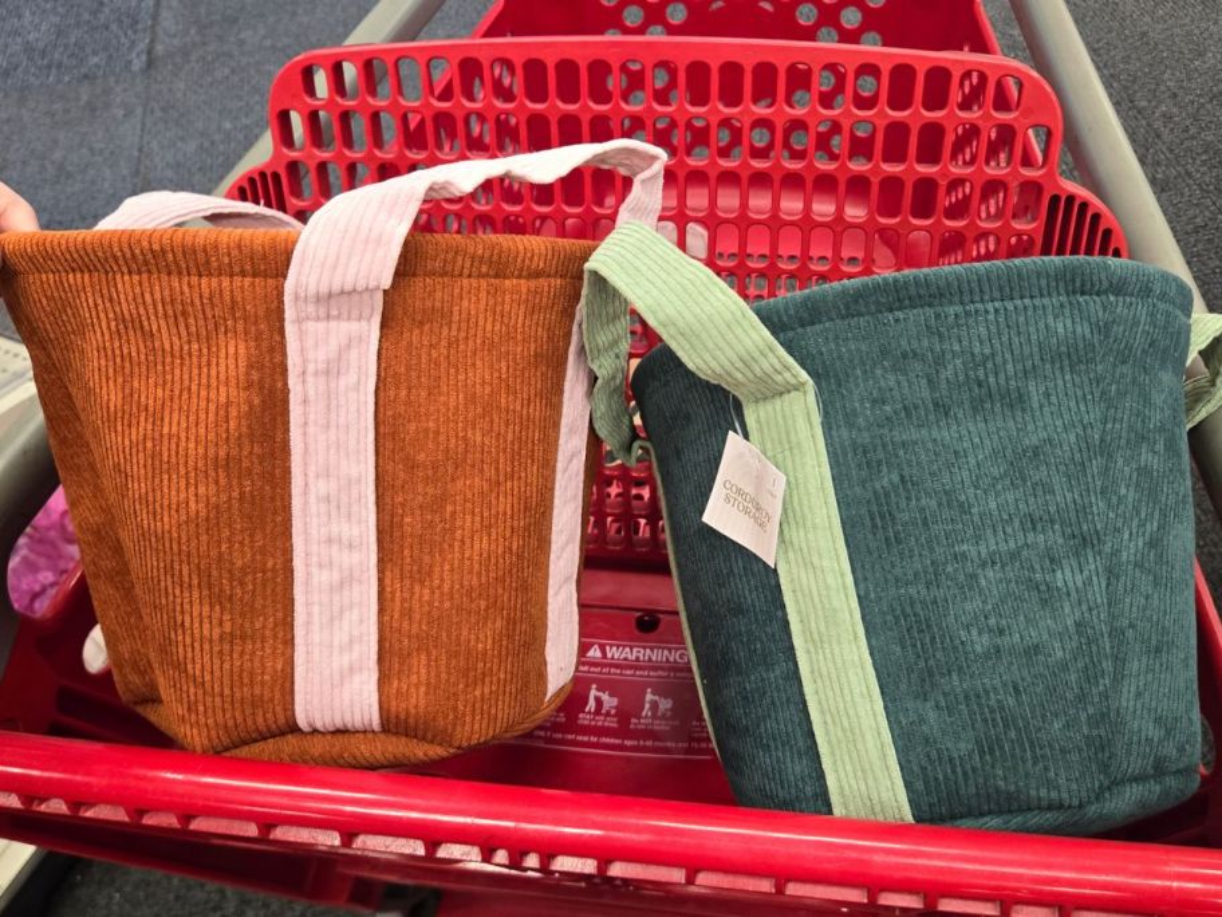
* **length estimate for the white paper hang tag:** 60 mm.
* **the green fabric handle strap at x=807, y=488 distance from lens:** 709 mm.
* **breadth of the white paper hang tag:** 34 mm.
* **sensor-to-white paper hang tag distance:** 716 mm.
